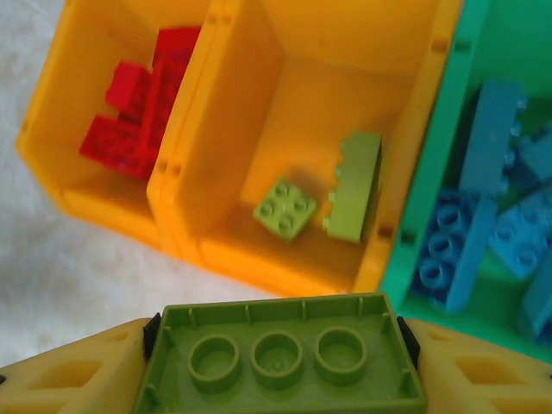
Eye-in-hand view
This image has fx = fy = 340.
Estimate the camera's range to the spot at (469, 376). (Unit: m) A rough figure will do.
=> about 0.07 m
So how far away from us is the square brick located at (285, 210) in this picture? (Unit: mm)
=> about 221 mm
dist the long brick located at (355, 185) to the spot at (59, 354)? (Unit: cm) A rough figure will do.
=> about 16 cm
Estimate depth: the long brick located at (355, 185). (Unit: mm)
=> about 199 mm
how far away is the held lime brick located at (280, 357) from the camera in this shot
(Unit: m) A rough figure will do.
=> about 0.09 m
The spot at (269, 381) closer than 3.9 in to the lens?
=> yes
